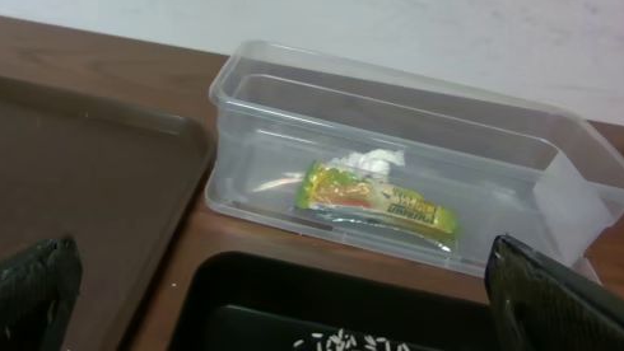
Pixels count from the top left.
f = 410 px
the brown tray at column 19, row 162 L/R of the jaws = left
claw tip to the black tray at column 262, row 302 distance (mm) = 188
the brown tray at column 19, row 162 offset from the gripper tips along pointing direction (mm) = 225
